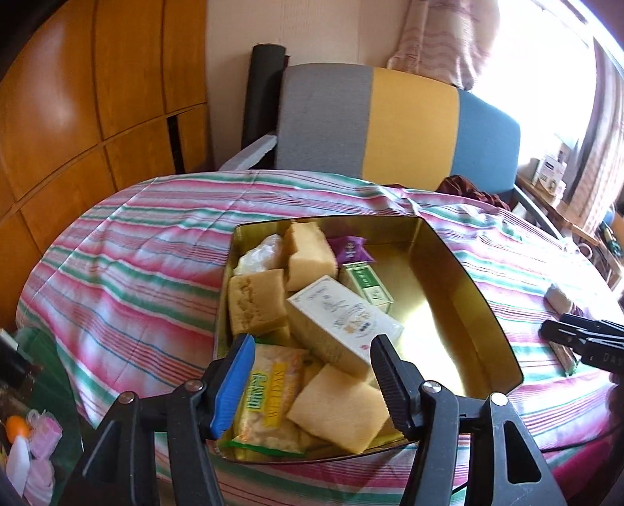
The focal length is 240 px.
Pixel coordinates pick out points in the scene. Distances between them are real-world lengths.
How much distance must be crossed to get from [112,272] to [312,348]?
1.094ft

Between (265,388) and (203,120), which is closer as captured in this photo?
(265,388)

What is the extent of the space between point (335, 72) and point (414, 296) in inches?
37.68

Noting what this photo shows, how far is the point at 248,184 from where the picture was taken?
511 millimetres

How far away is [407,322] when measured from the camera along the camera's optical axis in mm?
259

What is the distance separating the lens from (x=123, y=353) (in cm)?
20.1

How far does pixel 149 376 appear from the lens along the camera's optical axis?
0.188m

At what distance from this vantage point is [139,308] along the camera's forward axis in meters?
0.255

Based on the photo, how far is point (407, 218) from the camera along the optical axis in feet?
1.112

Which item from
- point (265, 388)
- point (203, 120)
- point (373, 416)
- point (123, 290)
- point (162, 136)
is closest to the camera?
point (373, 416)

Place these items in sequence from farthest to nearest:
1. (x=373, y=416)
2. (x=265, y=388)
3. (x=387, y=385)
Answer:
(x=265, y=388)
(x=373, y=416)
(x=387, y=385)

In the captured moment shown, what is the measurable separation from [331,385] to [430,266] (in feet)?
0.789

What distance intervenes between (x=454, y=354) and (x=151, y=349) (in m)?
0.342

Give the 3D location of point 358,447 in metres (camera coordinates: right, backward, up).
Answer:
(0.033, -0.126, -0.133)

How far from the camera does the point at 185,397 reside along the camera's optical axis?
2.39 inches

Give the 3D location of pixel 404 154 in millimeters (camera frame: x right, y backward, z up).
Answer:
(373, -888, 410)

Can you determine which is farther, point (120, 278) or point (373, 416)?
point (120, 278)

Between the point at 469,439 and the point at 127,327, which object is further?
the point at 127,327

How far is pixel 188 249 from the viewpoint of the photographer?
34.7 cm

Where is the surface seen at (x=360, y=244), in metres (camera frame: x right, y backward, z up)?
(0.062, -0.308, 0.011)

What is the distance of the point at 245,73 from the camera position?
100.0 centimetres

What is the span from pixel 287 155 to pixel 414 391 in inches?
40.87

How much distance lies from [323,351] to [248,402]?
7.9 cm
